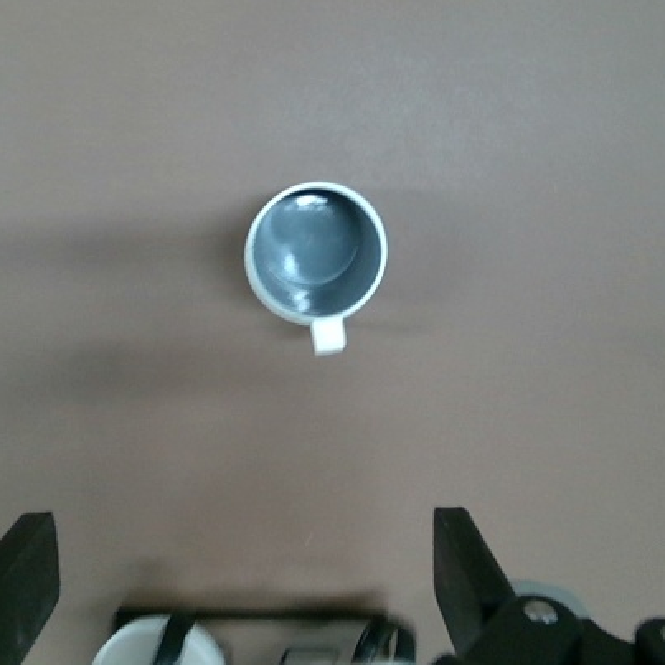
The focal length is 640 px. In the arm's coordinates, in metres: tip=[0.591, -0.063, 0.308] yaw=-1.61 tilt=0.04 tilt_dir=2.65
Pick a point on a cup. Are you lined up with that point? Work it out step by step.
Cup: at (314, 251)
Where the gripper would land: (276, 305)
Gap right in the image ≈ 0.027 m
Gap up in the image ≈ 0.039 m
Image right, in the arm's axes = (cos(yaw), sin(yaw)) = (cos(-1.61), sin(-1.61)) = (-0.039, -0.999)
Image up, in the arm's axes = (-sin(yaw), cos(yaw)) = (0.999, -0.039)
Move = gap right × image right + gap up × image up = 0.027 × (-0.039, -0.999) + 0.039 × (0.999, -0.039) = (0.038, -0.028) m
New position = tip + move = (0.591, -0.063) + (0.038, -0.028) = (0.629, -0.091) m
Length of the move = √(0.038² + (-0.028)²) = 0.047 m
Lined up (within 0.02 m)? 0.047 ≥ 0.02, so no
